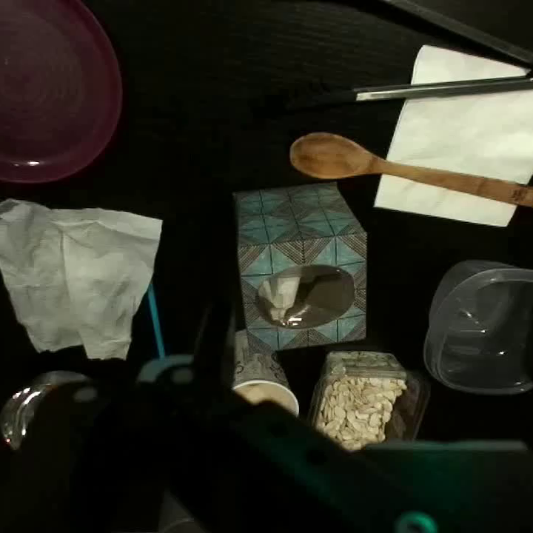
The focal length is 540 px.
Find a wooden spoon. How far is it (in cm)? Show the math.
Position in the image: (332, 155)
Endpoints: (289, 151), (515, 182)
Span in pixels = √((515 − 289)² + (182 − 151)²) = 228 px
Actual span ≈ 25.2 cm
Depth = focal length × actual span ÷ span in pixels = 540 × 25.2 ÷ 228 = 59.7 cm
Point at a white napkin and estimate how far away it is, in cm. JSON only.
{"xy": [470, 133], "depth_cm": 56.1}
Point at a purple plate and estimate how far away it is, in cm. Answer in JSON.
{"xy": [20, 81], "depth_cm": 48.9}
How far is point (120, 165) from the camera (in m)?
0.538
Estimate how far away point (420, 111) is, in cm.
54.4
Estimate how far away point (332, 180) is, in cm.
57.1
